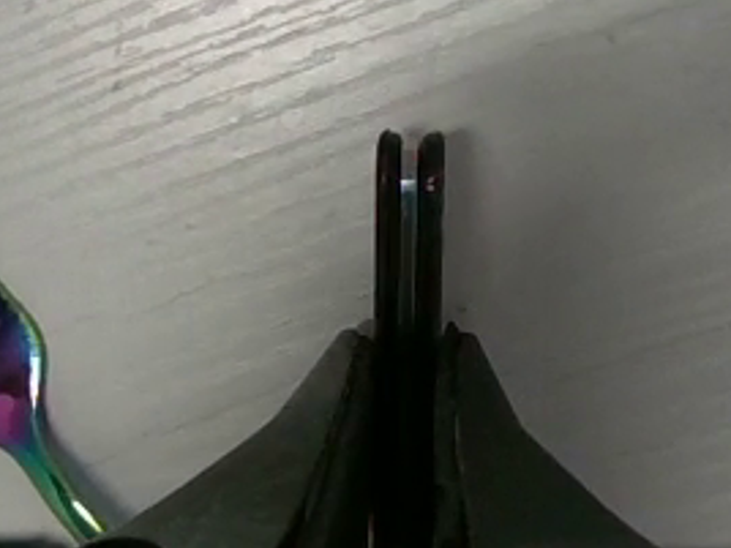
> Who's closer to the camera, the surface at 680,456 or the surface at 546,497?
surface at 546,497
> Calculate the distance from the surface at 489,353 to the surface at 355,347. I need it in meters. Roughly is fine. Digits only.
0.02
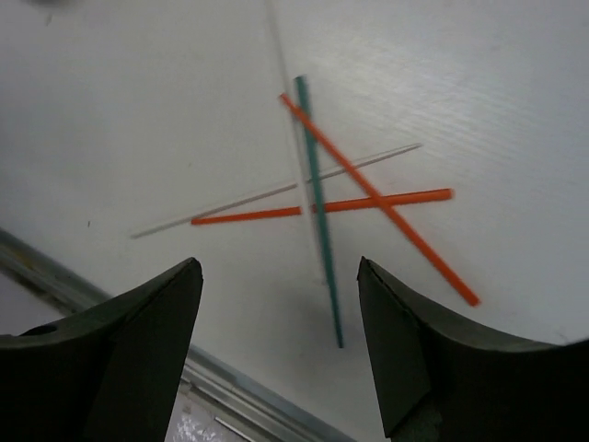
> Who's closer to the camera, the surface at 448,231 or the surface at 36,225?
surface at 448,231
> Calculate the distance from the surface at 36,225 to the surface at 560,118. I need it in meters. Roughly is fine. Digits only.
0.41
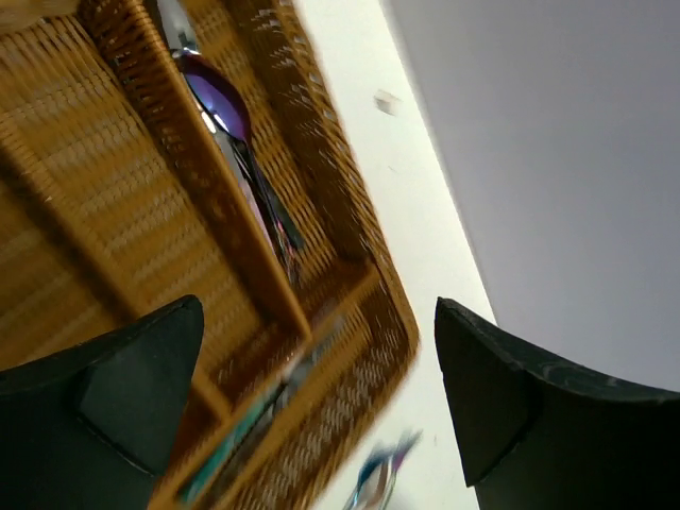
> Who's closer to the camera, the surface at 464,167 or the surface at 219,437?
surface at 219,437
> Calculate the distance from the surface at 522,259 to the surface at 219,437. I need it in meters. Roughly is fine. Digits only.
0.45
